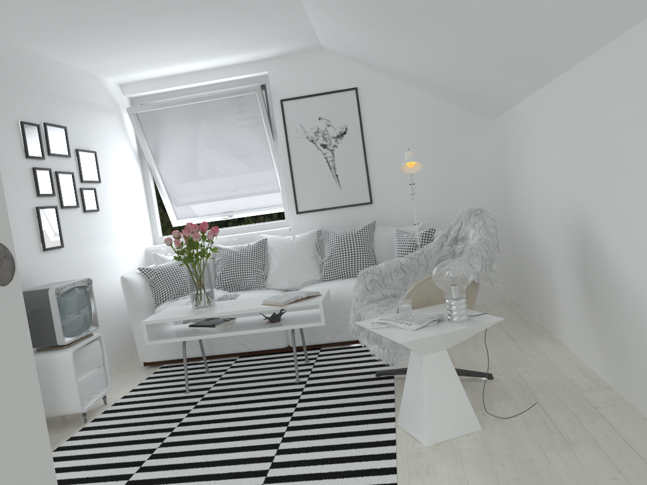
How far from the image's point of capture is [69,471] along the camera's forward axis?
2.73m

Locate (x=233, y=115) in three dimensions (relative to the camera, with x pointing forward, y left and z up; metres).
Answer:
(5.28, 0.85, 1.19)

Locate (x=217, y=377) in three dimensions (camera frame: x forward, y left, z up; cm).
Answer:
(394, 74, -95)

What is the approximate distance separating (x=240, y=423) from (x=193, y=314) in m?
0.92

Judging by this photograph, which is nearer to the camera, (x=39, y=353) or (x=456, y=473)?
(x=456, y=473)

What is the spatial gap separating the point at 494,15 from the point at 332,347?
8.70ft

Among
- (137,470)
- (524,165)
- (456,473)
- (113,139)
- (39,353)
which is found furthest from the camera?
(113,139)

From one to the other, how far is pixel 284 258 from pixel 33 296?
2.04 m

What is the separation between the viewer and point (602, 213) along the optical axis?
2.66 m

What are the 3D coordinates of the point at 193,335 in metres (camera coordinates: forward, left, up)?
(3.70, 0.86, -0.61)

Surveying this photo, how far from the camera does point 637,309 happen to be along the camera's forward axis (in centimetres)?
240

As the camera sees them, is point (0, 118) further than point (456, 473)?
Yes

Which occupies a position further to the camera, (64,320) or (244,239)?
(244,239)

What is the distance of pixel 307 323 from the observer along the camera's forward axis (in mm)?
3577

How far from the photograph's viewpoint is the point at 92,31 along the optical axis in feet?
12.5

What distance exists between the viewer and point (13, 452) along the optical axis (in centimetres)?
53

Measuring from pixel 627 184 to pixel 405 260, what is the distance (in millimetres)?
1481

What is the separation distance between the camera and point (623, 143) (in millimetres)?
2328

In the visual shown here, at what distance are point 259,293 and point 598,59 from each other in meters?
2.98

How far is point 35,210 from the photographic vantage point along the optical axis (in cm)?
382

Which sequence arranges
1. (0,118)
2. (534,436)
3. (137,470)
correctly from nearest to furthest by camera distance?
(534,436)
(137,470)
(0,118)

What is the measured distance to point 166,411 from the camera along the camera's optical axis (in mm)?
3401

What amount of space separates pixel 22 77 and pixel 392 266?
284cm
